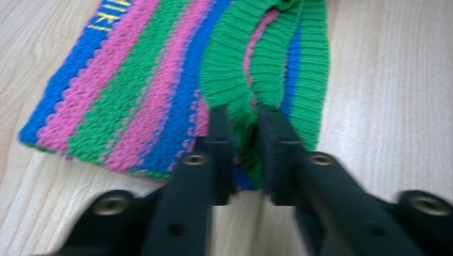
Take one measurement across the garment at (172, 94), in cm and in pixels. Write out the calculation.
Actual span ≈ 14.7 cm
Opposite edges: (44, 94), (324, 94)
Span in pixels = 324 - 44 = 280 px
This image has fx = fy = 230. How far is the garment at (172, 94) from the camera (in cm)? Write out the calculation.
Distance = focal length · actual span / span in pixels = 230 · 14.7 / 280 = 12.1 cm
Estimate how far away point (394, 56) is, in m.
0.14
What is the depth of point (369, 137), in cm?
12.3
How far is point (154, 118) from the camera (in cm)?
11.1
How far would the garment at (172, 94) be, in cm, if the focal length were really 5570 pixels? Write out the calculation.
Distance = focal length · actual span / span in pixels = 5570 · 14.7 / 280 = 292.4 cm
